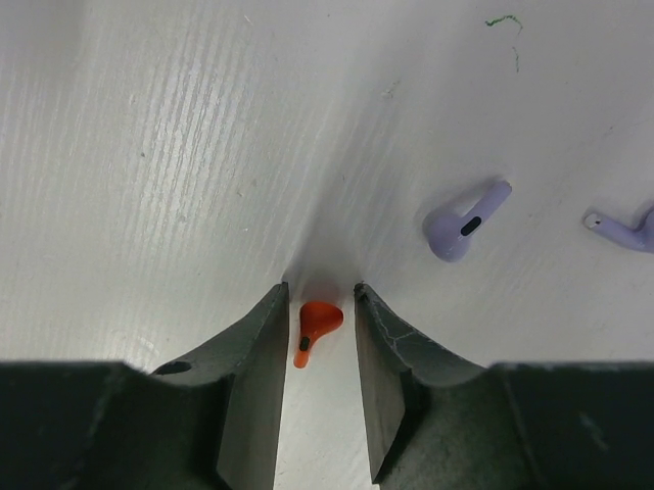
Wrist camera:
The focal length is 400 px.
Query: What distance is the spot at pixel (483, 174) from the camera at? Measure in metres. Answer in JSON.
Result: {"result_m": 0.133}
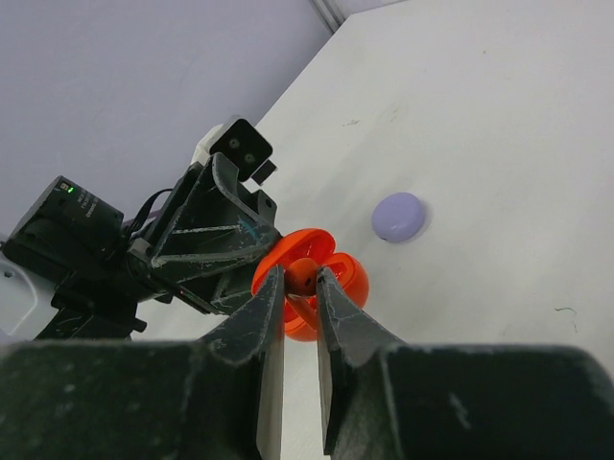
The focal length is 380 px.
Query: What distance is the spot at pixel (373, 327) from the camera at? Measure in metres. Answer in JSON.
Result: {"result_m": 0.087}
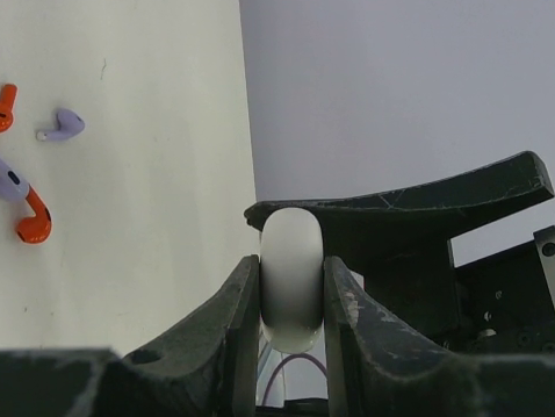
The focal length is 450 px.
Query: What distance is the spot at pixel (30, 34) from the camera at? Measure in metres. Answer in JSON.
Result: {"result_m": 0.257}
